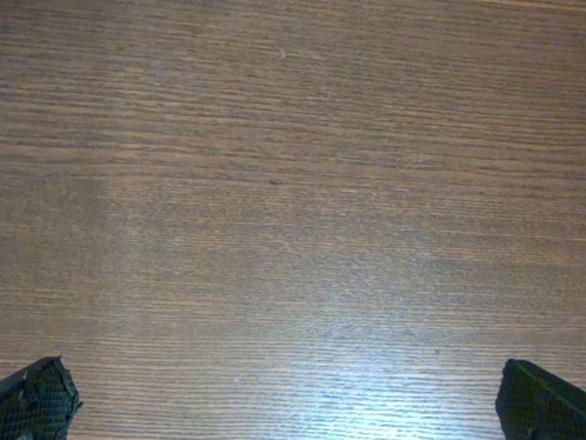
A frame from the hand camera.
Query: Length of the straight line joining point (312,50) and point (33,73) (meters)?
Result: 0.14 m.
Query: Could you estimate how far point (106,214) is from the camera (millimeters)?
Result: 229 mm.
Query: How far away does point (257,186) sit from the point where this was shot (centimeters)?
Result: 24 cm.
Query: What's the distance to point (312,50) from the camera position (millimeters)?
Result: 234 mm.
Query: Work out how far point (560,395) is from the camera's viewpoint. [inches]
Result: 3 in.
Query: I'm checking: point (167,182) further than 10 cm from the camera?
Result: Yes.
